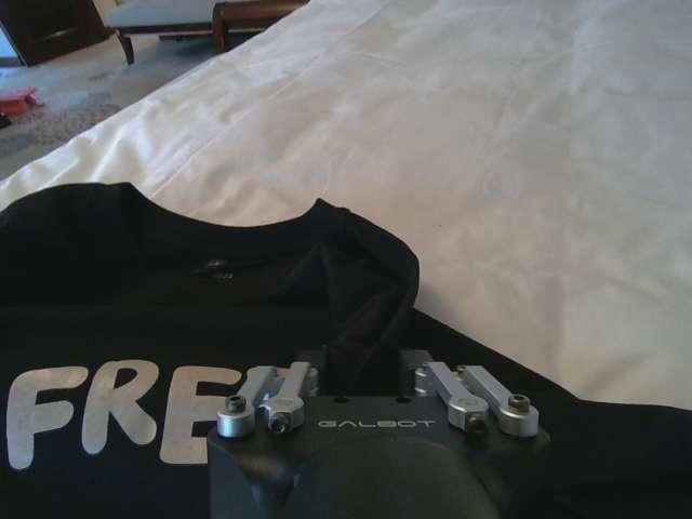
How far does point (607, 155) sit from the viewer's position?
393 mm

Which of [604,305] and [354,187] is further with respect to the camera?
[354,187]

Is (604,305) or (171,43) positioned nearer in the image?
(604,305)

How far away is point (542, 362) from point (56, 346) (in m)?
0.305

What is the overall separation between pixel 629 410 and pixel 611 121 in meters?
0.340

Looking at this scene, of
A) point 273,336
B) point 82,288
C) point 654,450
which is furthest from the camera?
point 82,288

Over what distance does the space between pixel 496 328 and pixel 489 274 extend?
1.98 inches

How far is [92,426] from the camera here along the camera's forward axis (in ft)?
0.731

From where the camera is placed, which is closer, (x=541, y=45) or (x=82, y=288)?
(x=82, y=288)

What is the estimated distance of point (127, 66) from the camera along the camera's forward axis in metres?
3.368

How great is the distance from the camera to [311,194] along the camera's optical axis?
0.410m

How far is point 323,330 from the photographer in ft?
0.858

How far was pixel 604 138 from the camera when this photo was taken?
1.348 ft

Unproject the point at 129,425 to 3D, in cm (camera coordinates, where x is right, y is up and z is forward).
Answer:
(-11.2, -8.7, 22.2)

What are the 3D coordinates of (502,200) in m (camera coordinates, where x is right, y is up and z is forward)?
(0.142, 0.053, 0.369)

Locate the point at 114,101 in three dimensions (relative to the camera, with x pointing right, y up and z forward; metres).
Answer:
(-1.472, 1.045, 2.735)

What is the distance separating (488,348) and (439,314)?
4.8 cm

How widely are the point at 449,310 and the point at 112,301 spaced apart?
0.249 meters

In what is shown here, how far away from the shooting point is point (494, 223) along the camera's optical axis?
1.149 ft

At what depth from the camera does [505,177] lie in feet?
1.278

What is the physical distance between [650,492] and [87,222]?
0.384 metres

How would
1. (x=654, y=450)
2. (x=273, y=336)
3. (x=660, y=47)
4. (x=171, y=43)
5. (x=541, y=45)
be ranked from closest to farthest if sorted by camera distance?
1. (x=654, y=450)
2. (x=273, y=336)
3. (x=660, y=47)
4. (x=541, y=45)
5. (x=171, y=43)

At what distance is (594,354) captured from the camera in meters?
0.250
